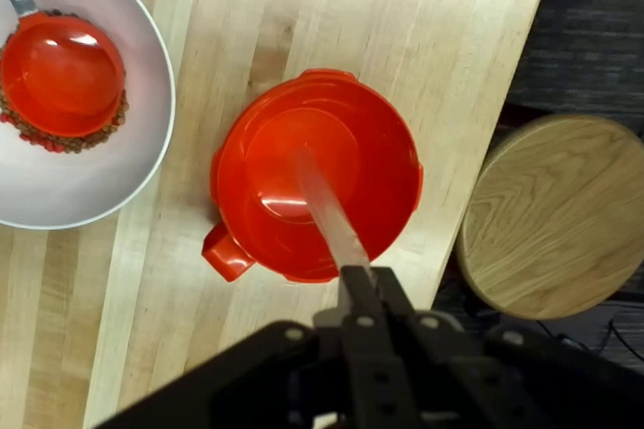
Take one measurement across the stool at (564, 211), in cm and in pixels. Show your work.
Physical span ≈ 32.8 cm
Endpoints: (528, 319), (596, 116)
Apparent span = sqrt((596 - 528)^2 + (319 - 116)^2) = 214 px
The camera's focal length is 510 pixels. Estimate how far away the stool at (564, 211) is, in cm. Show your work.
Distance = focal length * physical span / apparent span = 510 * 32.8 / 214 = 78.2 cm
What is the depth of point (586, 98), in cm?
139.1
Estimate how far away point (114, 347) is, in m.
0.450
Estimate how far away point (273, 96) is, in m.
0.327
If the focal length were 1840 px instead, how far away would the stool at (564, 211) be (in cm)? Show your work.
Distance = focal length * physical span / apparent span = 1840 * 32.8 / 214 = 282.0 cm
